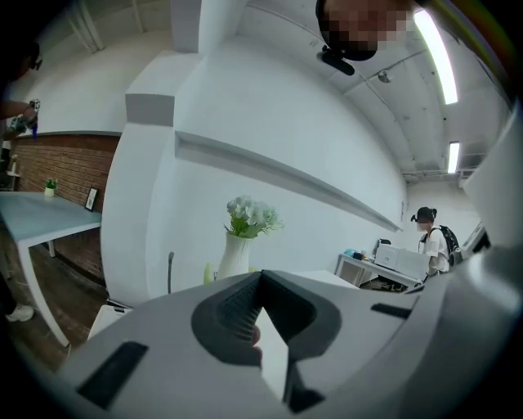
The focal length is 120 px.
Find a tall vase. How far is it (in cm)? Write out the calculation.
Pixel: (235, 254)
Opposite edges: (223, 255), (248, 260)
Size in pixels = sqrt((248 - 223)^2 + (260 - 255)^2) = 25 px
Actual size: about 6.7 cm
Distance from the camera = focal length * actual size / size in pixels = 120 * 6.7 / 25 = 32.2 cm
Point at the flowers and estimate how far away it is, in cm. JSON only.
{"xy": [252, 215], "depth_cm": 26.8}
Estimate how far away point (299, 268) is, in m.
1.23
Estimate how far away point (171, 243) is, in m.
0.81
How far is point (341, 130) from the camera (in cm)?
117.6
